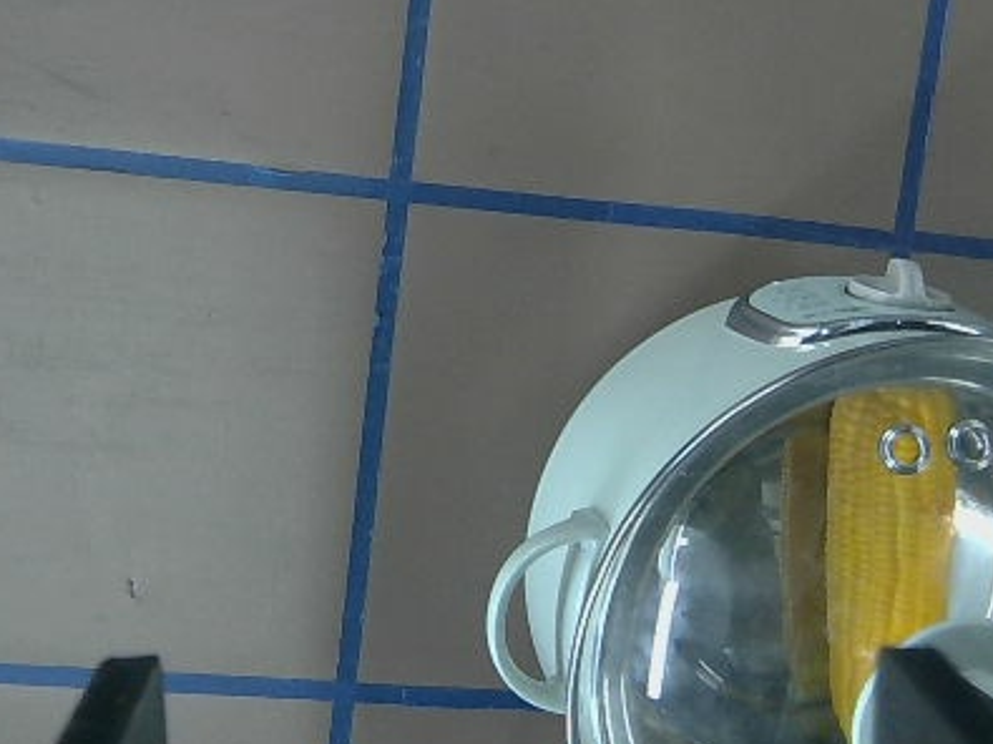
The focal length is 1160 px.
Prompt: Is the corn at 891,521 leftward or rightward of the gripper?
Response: Right

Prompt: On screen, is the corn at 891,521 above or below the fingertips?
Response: Above

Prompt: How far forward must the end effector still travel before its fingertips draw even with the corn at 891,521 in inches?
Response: Approx. 11.9 inches

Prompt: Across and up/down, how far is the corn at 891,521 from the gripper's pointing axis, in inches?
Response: Right: 7.0 inches / down: 3.2 inches

